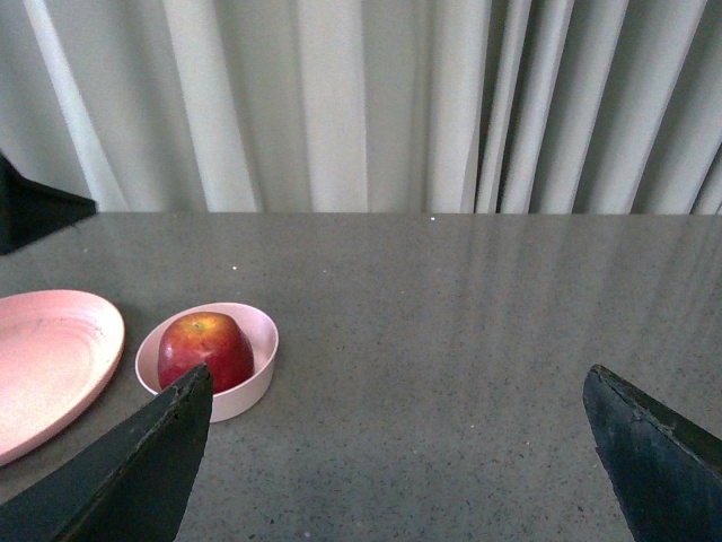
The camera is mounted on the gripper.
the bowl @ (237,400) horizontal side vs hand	Left.
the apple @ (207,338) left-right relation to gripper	Left.
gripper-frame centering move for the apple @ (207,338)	Left 132 millimeters, then down 153 millimeters.
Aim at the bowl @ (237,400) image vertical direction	Down.
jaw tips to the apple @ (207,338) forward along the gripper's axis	210 millimeters.
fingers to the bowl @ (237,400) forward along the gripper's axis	189 millimeters.
